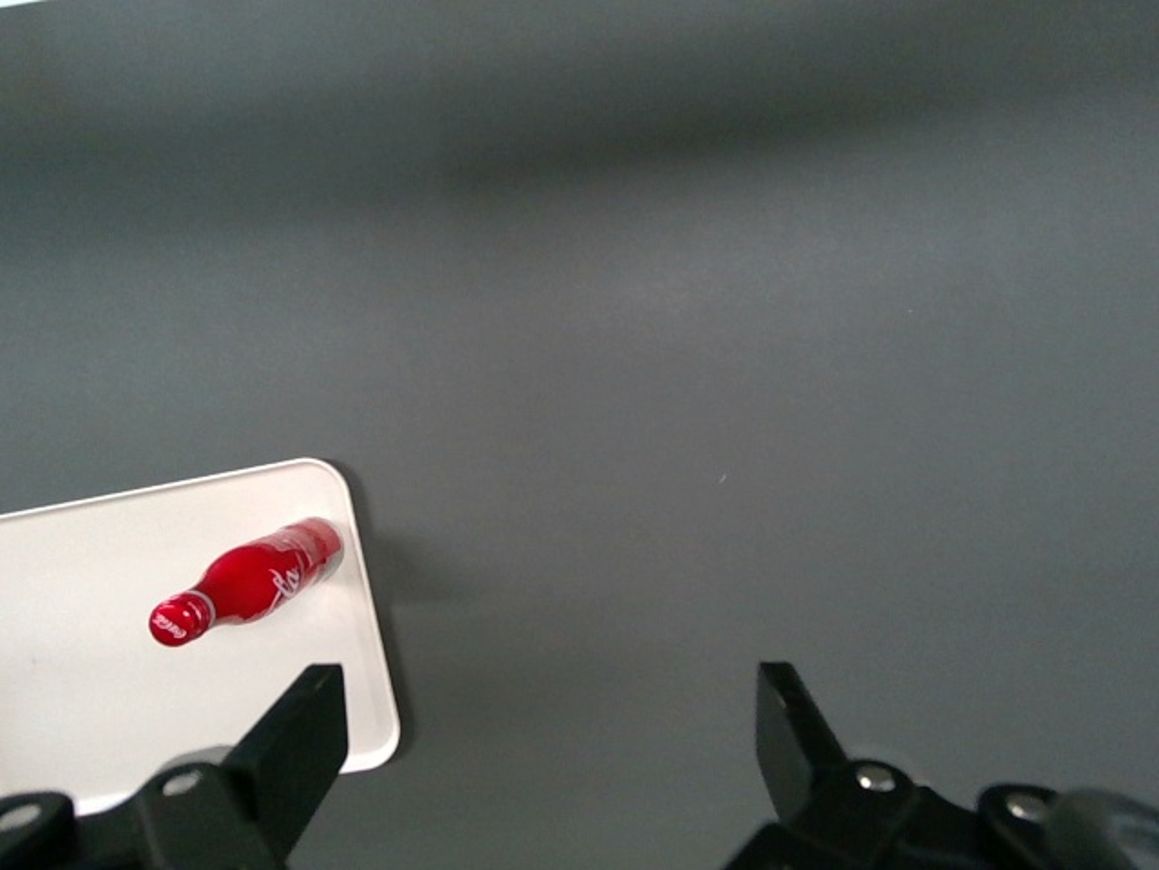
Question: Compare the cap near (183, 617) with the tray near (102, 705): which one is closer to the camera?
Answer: The cap is closest.

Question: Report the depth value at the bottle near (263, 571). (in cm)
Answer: Maybe 46.3 cm.

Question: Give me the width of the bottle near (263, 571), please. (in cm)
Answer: 5.0 cm wide.

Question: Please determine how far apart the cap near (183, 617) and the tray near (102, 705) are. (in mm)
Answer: approx 291 mm

